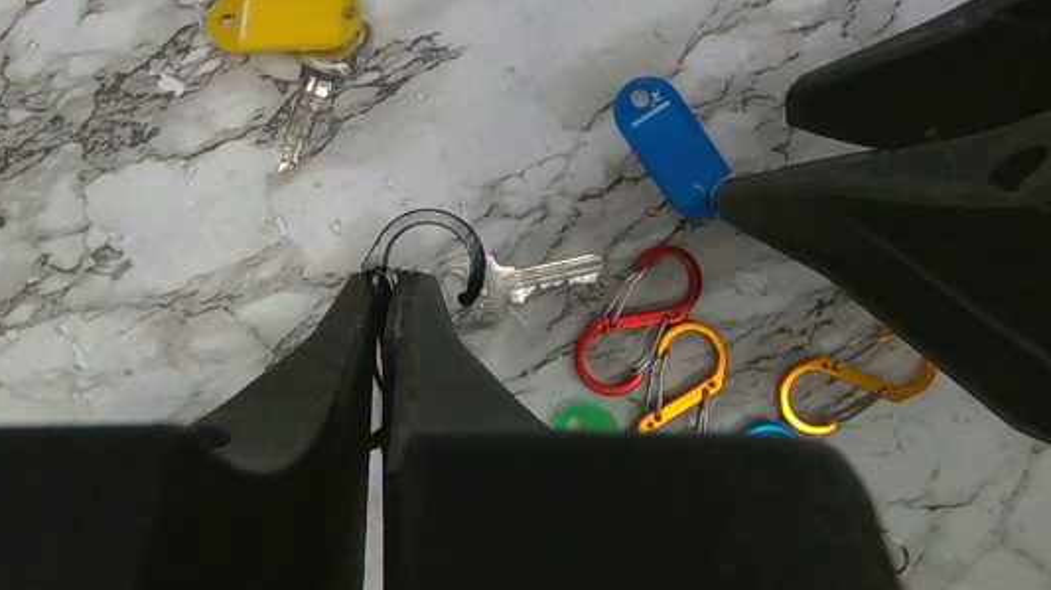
Set the gripper width for the blue plastic-tagged key at (x=659, y=125): how wide is it (m)?
=> 0.02
Work out how long the blue plastic-tagged key at (x=659, y=125) is. (Unit: m)
=> 0.05
What distance separates the blue plastic-tagged key at (x=659, y=125) from the camera (m)?
=> 0.24
What's the 3D distance the yellow-tagged key at (x=282, y=18) to the blue plastic-tagged key at (x=659, y=125) (m)?
=> 0.12
